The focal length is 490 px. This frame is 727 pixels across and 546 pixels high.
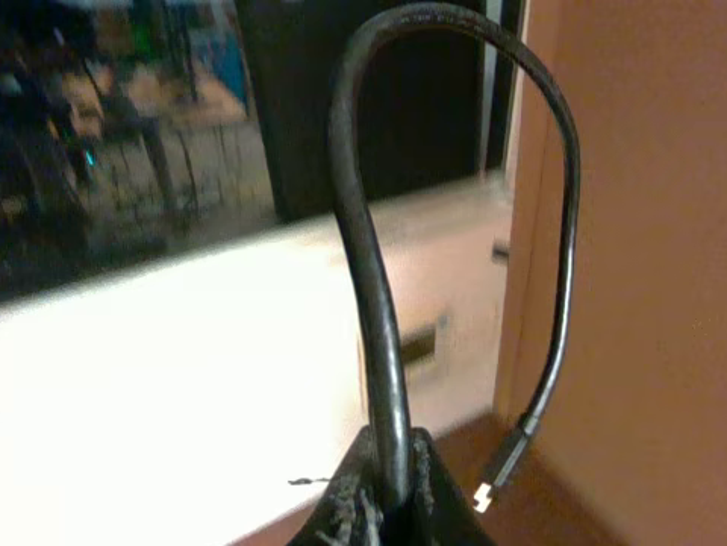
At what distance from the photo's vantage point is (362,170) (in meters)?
0.532

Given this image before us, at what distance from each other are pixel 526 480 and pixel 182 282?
1.819 feet

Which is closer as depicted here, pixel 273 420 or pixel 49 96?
pixel 49 96

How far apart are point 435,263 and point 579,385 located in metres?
0.242

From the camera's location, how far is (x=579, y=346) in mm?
582

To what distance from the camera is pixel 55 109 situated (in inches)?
15.29

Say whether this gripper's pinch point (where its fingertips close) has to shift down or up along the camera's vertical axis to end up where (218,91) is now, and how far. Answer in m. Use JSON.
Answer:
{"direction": "up", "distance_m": 0.192}

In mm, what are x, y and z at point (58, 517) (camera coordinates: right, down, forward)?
(-301, 243, 505)

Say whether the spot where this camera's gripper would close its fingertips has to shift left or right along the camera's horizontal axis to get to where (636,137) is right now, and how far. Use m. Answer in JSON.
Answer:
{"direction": "right", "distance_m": 0.245}

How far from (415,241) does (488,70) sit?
0.210 m

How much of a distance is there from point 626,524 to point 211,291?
57.1 cm

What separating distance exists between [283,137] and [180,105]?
9.5 centimetres

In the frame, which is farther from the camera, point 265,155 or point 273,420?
point 273,420

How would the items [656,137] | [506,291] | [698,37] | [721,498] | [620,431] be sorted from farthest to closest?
[506,291], [620,431], [721,498], [656,137], [698,37]

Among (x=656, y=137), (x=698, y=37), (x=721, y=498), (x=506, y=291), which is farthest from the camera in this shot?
(x=506, y=291)

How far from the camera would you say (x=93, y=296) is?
44.7cm

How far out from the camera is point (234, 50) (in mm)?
421

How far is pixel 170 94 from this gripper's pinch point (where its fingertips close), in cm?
40.7

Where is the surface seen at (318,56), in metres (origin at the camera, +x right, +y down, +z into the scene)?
(-0.040, -0.199, 0.454)

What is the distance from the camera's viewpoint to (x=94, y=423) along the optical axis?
0.473 metres

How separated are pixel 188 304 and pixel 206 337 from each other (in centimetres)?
4.2

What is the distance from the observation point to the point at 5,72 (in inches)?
14.36

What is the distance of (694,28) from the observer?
0.361 meters

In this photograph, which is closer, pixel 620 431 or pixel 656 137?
pixel 656 137

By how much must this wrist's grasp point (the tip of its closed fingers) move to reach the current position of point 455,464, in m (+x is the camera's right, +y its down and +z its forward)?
(0.132, 0.254, 0.636)

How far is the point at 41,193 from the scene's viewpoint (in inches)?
16.20

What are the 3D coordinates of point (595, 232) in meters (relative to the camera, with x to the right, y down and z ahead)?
(0.248, -0.043, 0.507)
